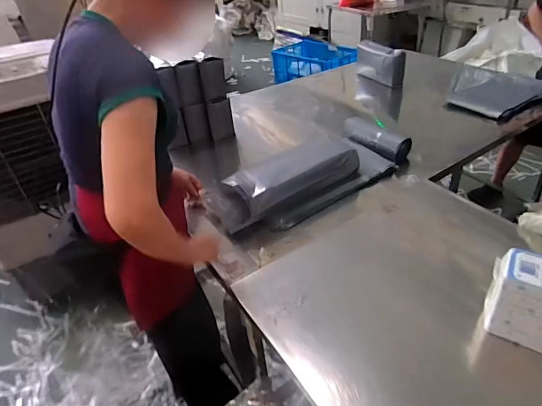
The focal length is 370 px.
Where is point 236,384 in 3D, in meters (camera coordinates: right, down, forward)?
(-0.124, 0.675, 1.463)

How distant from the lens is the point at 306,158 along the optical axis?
115.2 centimetres

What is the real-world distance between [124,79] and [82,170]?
23.6 centimetres

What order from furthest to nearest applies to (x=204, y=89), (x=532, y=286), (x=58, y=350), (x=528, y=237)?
1. (x=58, y=350)
2. (x=204, y=89)
3. (x=528, y=237)
4. (x=532, y=286)

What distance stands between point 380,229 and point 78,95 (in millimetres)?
803

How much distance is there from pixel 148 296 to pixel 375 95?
5.127ft

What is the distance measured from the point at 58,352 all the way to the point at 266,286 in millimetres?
1340

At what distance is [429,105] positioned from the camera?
1737 mm

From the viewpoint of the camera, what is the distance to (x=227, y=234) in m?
1.062

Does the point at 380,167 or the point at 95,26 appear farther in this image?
the point at 380,167

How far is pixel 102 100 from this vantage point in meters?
0.701

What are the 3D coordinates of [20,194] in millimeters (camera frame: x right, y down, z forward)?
(-1011, -39, 1608)

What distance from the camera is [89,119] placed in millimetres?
731

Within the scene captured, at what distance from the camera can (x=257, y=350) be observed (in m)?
1.014

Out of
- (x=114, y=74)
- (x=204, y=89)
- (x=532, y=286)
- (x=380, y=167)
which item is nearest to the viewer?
(x=532, y=286)

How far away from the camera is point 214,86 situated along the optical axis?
144.3 cm

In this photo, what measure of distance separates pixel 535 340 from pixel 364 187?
25.68 inches

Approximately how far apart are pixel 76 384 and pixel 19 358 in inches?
13.18

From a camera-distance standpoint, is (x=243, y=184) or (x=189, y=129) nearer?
(x=243, y=184)

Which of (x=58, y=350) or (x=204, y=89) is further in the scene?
(x=58, y=350)

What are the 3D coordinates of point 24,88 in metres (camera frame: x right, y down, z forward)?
(-0.923, -0.435, 1.464)

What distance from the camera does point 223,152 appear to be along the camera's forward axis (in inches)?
63.20

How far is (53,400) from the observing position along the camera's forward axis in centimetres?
157.3
